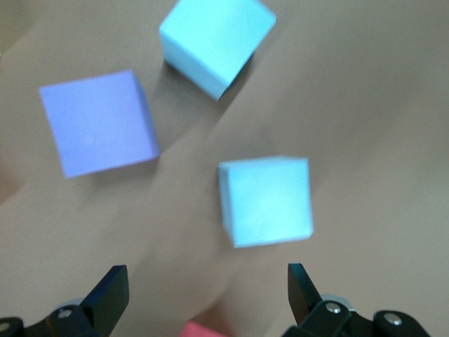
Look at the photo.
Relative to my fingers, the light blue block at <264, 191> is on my right.
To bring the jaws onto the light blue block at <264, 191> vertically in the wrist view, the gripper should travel 3.9 centimetres up.
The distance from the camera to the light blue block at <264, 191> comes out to 20.2 centimetres.
